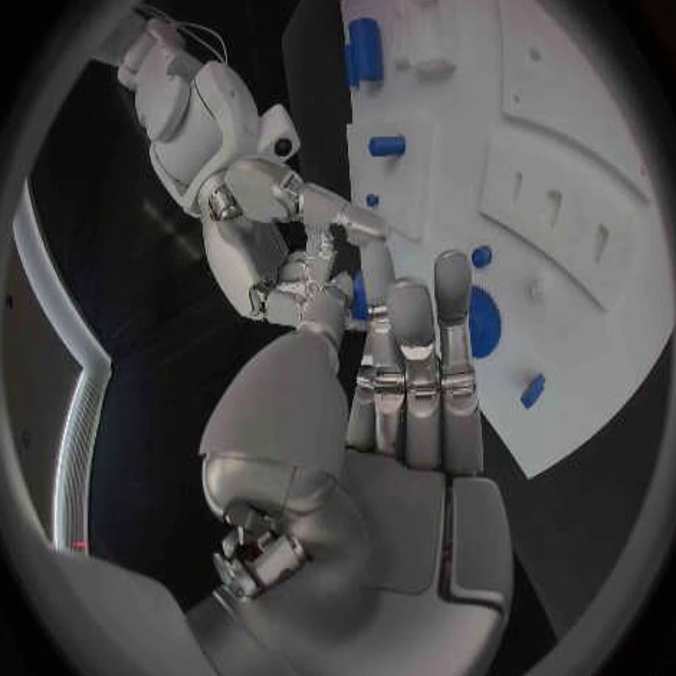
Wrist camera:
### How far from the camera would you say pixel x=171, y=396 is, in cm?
74.2cm

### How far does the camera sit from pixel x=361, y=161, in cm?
23.0cm

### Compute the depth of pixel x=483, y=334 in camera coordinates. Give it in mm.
152mm

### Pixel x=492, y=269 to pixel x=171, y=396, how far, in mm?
1145mm

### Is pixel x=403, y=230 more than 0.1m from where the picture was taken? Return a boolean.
true

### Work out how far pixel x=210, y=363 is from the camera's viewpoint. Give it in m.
0.847m

